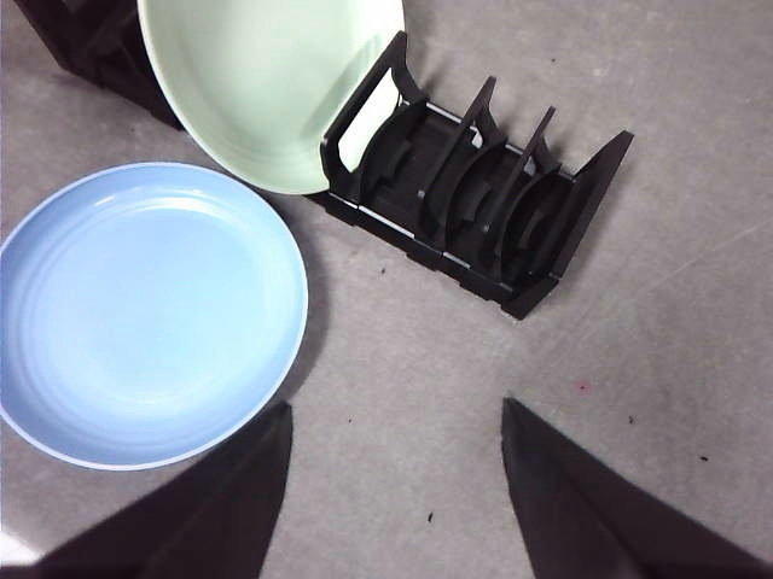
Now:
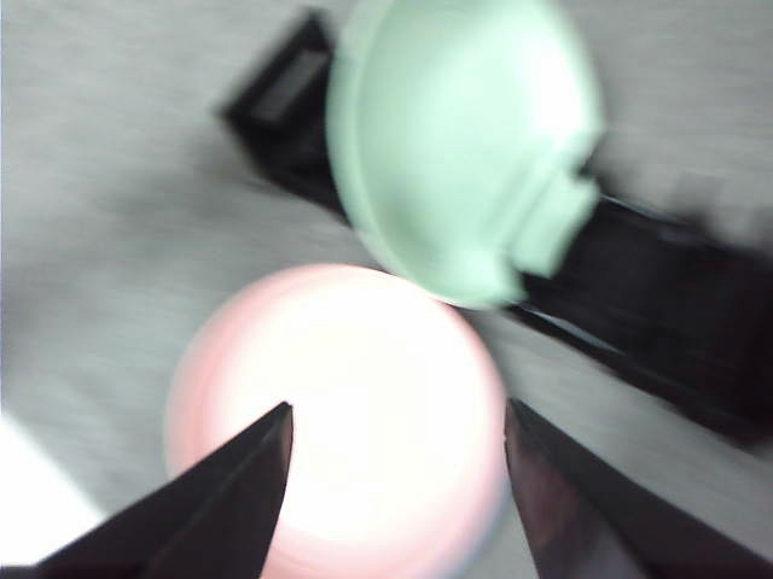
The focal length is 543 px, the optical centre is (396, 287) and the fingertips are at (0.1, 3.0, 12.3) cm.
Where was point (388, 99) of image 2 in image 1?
out of view
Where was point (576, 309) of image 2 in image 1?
[380, 200]
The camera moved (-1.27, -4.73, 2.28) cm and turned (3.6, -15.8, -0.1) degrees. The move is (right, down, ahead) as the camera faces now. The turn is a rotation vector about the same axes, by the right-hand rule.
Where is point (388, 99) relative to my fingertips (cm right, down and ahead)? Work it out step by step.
Match in image 1: out of view, so can't triangulate
Depth by eye ≈ 31.1 cm
Right of the camera = (x − centre x) × depth ÷ focal length = (388 − 396) × 31.1 ÷ 543 = -0.5 cm
Down from the camera = (y − centre y) × depth ÷ focal length = (99 − 287) × 31.1 ÷ 543 = -10.8 cm
Offset = (right, down, depth) − fingertips = (-0.5, -10.8, 31.1) − (0.1, 3.0, 12.3) = (-0.6, -13.8, 18.8) cm
Would closing now pinch that exact spot? no
